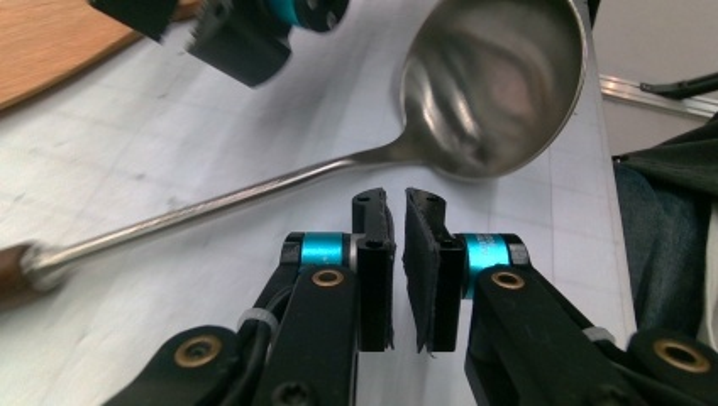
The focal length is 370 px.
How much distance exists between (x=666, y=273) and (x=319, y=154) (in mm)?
215

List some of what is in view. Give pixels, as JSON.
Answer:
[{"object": "ladle bowl", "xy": [495, 83]}]

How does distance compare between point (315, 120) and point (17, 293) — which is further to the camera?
point (315, 120)

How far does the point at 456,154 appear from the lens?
0.143m

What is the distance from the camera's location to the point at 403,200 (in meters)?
0.140

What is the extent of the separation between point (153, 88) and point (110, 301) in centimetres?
9.4

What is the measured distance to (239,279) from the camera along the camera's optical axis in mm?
121

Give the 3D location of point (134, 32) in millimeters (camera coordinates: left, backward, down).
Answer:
(105, -170, -79)

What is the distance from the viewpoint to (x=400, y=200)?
13.9 cm

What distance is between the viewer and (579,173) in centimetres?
15.2

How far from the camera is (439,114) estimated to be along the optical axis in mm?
148

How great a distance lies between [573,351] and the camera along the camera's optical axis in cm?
5.1

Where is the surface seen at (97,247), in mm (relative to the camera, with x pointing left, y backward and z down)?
(86, -120, 15)

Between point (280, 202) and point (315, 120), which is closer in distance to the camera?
point (280, 202)

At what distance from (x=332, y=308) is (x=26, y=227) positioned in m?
0.132

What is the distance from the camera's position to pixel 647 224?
0.734ft

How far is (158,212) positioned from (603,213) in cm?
16.9

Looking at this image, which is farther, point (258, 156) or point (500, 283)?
point (258, 156)
